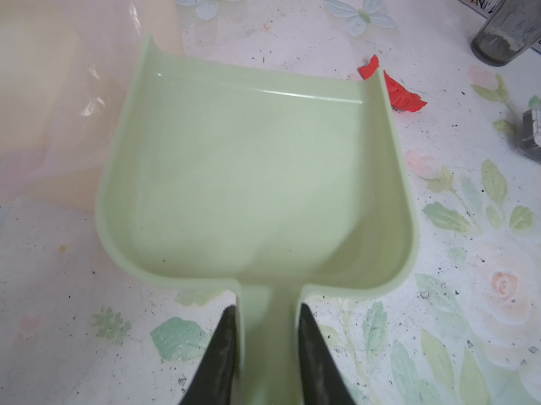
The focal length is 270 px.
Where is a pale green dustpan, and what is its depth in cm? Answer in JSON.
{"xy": [254, 198], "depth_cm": 12.3}
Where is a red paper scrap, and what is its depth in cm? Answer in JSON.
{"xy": [407, 101], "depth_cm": 33.4}
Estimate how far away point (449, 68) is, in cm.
38.7
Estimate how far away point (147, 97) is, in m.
0.13
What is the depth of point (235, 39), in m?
0.38
